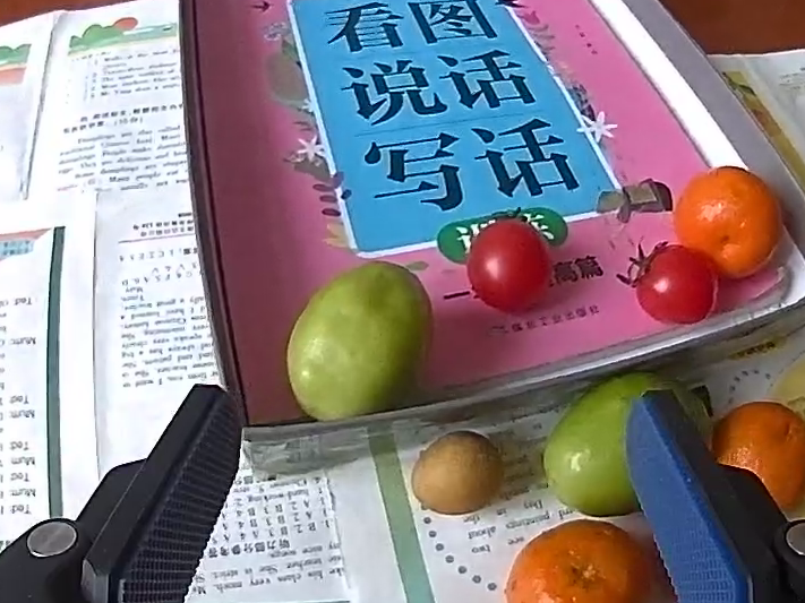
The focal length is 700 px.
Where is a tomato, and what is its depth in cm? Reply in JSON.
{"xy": [507, 256], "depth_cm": 22.7}
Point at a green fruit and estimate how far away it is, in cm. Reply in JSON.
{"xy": [356, 349], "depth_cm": 18.4}
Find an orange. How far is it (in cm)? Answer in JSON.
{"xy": [576, 588], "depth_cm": 16.1}
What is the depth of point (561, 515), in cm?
20.6
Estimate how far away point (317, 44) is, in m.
0.319
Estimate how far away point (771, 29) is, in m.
0.410
